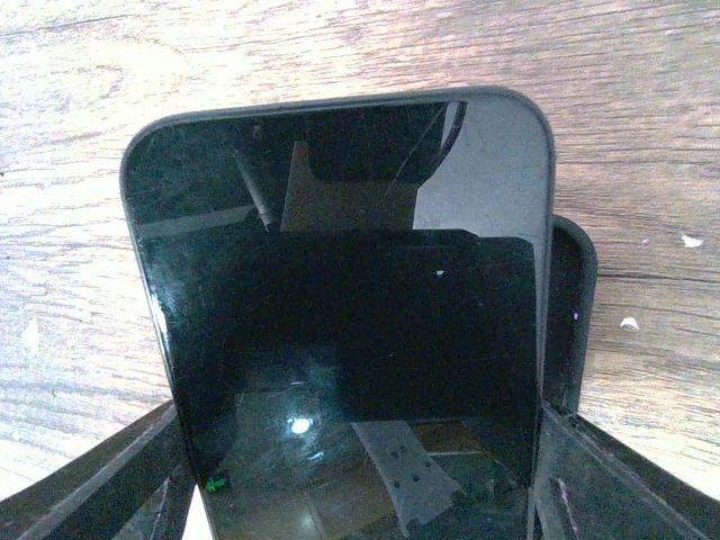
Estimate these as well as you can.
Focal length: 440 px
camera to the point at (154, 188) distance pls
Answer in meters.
Approximately 0.075 m.
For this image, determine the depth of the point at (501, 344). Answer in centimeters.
Its depth is about 8.0 cm.
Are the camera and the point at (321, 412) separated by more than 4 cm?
yes
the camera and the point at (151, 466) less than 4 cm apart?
no
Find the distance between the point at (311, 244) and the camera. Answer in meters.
Approximately 0.077 m.
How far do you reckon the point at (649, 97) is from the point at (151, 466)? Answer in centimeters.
My estimate is 13.8 cm.
